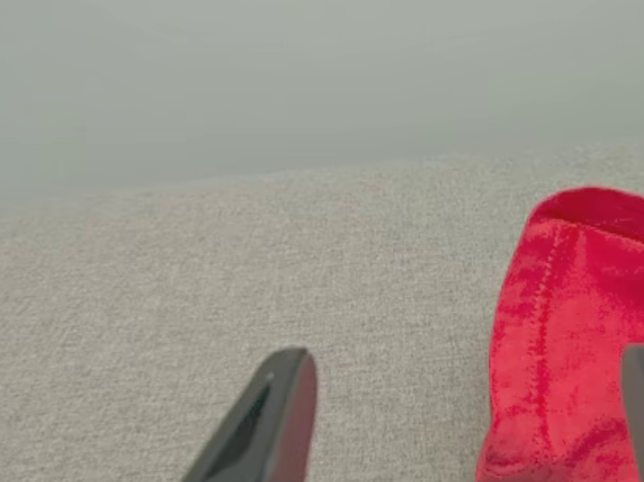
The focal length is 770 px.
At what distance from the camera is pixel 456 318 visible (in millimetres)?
272

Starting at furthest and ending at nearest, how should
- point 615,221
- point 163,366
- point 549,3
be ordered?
1. point 549,3
2. point 163,366
3. point 615,221

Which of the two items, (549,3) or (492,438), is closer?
(492,438)

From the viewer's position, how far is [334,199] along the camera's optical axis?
1.307ft

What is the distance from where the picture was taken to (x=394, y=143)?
28.37 inches

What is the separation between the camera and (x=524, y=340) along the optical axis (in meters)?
0.211

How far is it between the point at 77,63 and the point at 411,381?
0.557 m

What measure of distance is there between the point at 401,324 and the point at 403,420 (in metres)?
0.050

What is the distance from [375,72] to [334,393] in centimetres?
48.3

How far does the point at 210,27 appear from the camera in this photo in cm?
68.8

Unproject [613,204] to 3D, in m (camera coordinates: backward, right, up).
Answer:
(-0.224, 0.088, 0.012)

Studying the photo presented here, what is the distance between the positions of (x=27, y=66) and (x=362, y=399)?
0.577m

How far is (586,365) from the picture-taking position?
0.210m

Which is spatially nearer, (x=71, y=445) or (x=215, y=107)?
(x=71, y=445)

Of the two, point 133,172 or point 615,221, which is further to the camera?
point 133,172

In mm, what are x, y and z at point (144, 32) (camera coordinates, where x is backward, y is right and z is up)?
(-698, -141, 171)

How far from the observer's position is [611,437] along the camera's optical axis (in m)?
0.190

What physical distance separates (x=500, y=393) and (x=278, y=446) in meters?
0.124

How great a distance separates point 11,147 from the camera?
76.5 cm

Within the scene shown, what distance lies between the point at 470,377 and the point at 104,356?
13.8 cm

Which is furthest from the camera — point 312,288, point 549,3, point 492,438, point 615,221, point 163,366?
point 549,3

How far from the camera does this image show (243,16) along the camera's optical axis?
2.231ft

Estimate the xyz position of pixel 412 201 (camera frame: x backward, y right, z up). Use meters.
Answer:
(-0.374, 0.044, 0.019)
